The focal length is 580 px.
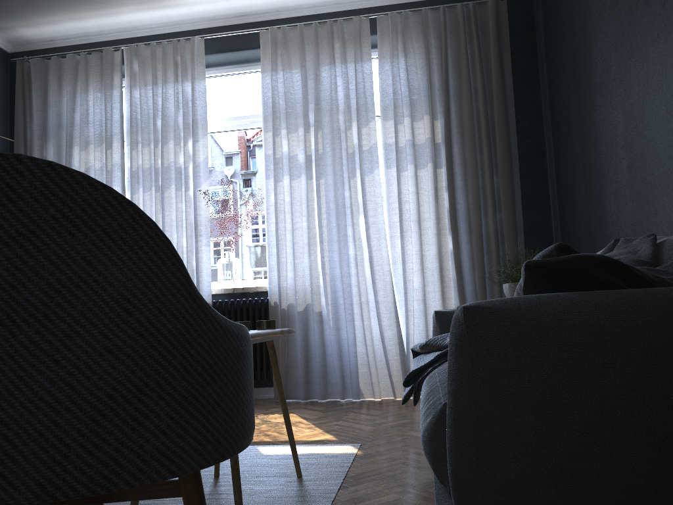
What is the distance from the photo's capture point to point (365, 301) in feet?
13.3

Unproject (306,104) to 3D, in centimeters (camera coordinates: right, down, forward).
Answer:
(-22, -116, 429)

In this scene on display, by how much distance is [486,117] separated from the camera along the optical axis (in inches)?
160

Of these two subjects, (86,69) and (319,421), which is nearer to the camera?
(319,421)

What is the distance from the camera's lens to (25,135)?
466 centimetres

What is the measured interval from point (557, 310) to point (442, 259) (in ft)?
10.6

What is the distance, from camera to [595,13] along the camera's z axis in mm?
2936

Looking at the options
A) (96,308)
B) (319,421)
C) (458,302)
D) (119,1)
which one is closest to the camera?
(96,308)

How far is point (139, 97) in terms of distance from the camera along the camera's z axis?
4.50m

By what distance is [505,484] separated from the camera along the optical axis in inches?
33.2

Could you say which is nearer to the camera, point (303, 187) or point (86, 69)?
point (303, 187)

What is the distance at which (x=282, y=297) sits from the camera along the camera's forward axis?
4185 mm

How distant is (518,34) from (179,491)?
423cm

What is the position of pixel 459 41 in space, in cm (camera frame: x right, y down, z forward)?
(88, -158, 420)

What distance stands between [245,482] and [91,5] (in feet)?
12.7

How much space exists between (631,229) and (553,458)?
212 cm

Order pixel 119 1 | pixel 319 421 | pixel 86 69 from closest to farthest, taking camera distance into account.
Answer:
pixel 319 421
pixel 119 1
pixel 86 69

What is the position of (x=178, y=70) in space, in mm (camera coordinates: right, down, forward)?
(-1222, -1477, 4507)

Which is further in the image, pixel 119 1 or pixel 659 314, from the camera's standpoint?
pixel 119 1

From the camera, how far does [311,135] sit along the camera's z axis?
4.30 meters

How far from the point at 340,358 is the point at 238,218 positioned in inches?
58.2

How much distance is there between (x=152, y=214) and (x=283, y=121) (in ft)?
4.01

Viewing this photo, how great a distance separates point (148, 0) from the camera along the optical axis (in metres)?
4.36
